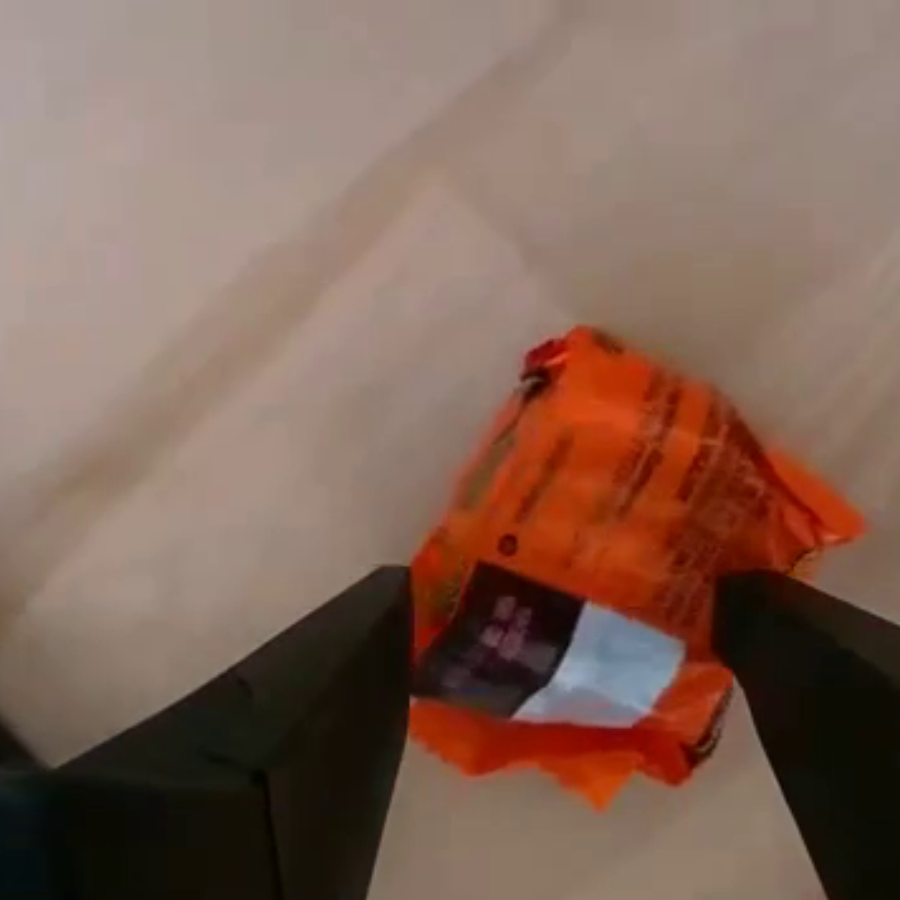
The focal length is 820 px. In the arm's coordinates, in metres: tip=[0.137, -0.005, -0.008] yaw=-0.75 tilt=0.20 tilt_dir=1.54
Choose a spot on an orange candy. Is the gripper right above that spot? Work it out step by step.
Orange candy: at (623, 547)
Spot straight below the gripper: (573, 605)
Error right in the image ≈ 0.006 m
Error up in the image ≈ 0.011 m
Image right, in the arm's axes = (cos(yaw), sin(yaw)) = (cos(-0.75), sin(-0.75)) = (0.732, -0.682)
Image up, in the arm's axes = (-sin(yaw), cos(yaw)) = (0.682, 0.732)
Move = error right * image right + error up * image up = 0.006 * (0.732, -0.682) + 0.011 * (0.682, 0.732) = (0.012, 0.004) m
Target = tip + move = (0.137, -0.005) + (0.012, 0.004) = (0.149, -0.001) m
Distance to move = sqrt(0.012^2 + 0.004^2) = 0.013 m
Lined up (within 0.02 m)? 0.013 < 0.02, so yes
